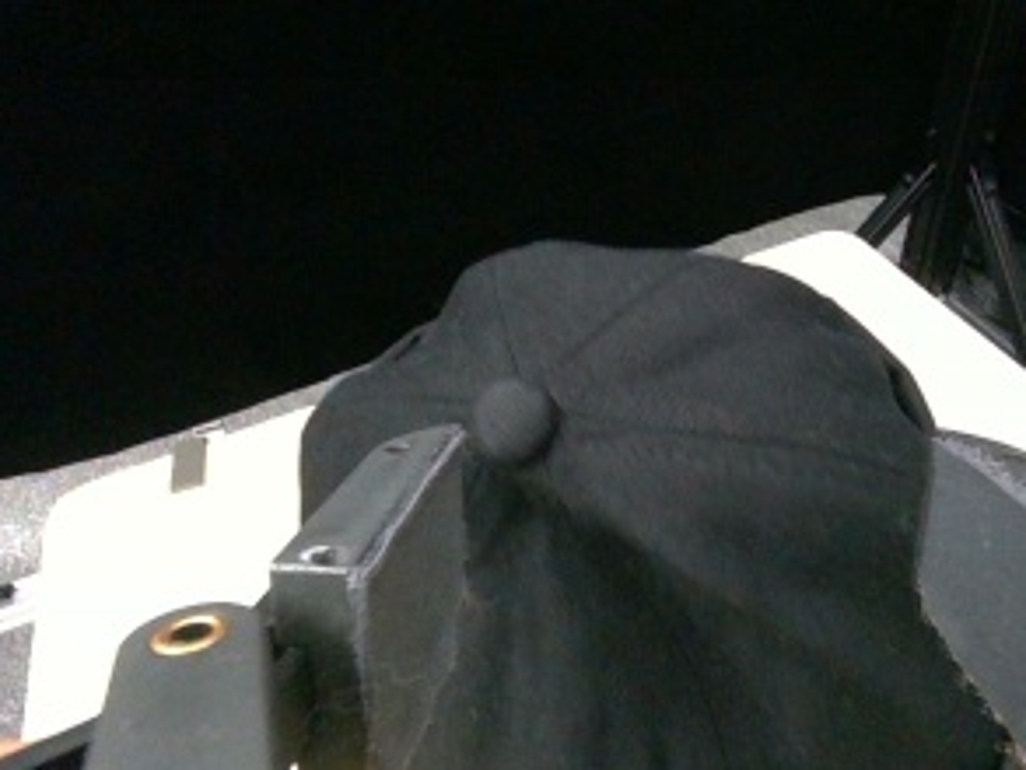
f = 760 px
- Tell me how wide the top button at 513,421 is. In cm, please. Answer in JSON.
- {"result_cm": 1.5}
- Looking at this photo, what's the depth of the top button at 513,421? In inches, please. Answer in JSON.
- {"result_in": 5.5}
